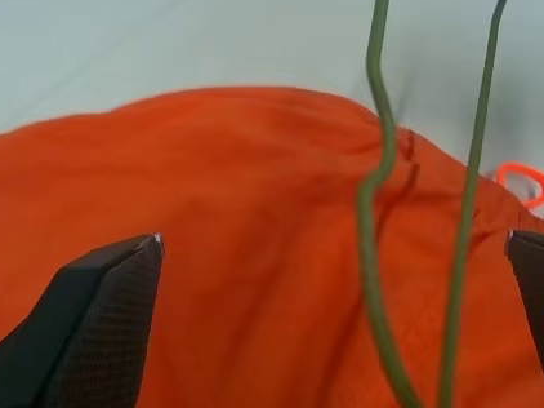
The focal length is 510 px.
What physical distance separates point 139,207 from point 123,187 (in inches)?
0.56

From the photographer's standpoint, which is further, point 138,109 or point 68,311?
point 138,109

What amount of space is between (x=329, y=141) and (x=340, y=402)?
0.138 m

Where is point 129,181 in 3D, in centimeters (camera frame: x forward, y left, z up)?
(24.1, 6.7, 1.1)

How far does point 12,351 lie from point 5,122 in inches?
10.59

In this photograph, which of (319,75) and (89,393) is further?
(319,75)

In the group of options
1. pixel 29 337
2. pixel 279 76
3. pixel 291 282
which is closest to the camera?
pixel 29 337

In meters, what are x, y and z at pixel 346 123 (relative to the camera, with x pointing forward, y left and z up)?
(0.282, -0.042, 0.045)

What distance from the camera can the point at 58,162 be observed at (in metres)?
0.246

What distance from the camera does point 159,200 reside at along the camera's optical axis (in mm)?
235

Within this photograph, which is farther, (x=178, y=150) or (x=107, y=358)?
(x=178, y=150)

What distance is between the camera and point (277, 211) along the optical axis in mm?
239

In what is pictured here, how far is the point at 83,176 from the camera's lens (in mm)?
242

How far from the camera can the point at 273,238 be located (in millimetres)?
231

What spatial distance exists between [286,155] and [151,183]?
69 millimetres

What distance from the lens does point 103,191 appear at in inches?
9.32

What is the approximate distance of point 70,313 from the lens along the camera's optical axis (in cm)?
6.8

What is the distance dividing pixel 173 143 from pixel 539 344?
0.200m

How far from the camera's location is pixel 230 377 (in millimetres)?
192

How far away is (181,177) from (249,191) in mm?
33

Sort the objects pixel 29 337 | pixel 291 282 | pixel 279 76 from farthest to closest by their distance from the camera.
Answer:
1. pixel 279 76
2. pixel 291 282
3. pixel 29 337

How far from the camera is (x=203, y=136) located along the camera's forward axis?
25.9 centimetres

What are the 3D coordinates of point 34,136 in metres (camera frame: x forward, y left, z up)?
(0.256, 0.118, 0.034)
